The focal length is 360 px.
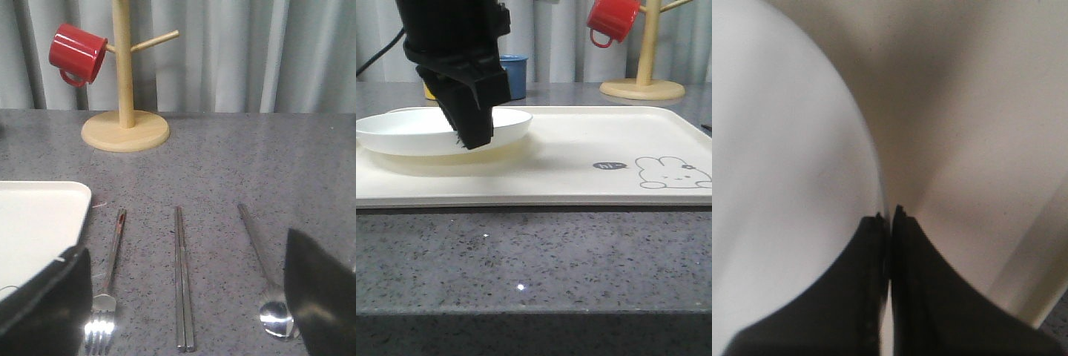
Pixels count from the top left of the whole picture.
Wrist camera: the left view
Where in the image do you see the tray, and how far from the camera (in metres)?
[7, 237], 0.400 metres

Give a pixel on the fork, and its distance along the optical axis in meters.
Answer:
[108, 282], 0.352 meters

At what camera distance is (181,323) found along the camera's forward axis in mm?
317

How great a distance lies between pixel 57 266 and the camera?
98 millimetres

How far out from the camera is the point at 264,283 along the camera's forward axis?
1.167 ft

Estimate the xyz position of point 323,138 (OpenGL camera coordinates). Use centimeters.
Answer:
(25.0, 6.7, -62.5)

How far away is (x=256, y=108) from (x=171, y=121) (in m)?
0.179

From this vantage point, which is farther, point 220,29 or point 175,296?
point 220,29

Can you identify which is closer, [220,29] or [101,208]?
[101,208]

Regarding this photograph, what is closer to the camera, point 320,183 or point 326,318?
point 326,318

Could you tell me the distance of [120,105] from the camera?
0.604 meters

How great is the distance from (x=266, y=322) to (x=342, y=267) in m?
0.250

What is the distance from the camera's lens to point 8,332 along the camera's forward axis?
7.1 cm

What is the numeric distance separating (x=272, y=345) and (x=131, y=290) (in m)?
0.131

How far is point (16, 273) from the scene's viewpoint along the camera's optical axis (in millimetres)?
358

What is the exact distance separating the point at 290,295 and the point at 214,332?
0.218 m

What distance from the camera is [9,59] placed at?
2.162ft

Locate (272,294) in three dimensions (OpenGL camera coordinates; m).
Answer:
(0.088, -0.109, -0.345)

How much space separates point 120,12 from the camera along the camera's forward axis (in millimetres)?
514
